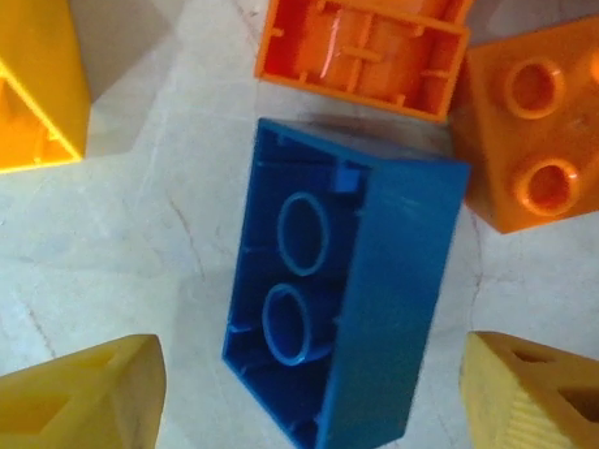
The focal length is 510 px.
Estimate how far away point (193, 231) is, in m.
0.104
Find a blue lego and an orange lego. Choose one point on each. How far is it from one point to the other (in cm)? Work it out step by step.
Blue lego: pixel (302, 337), depth: about 8.6 cm
Orange lego: pixel (591, 115), depth: about 8.0 cm
Gap in the image plane: about 5.9 cm
Depth gap = 8.6 - 8.0 = 0.6 cm
Distance = sqrt(gap in the image plane^2 + depth gap^2) = sqrt(5.9^2 + 0.6^2) = 5.9 cm
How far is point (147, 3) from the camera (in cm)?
9.5
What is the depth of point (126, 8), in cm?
9.5
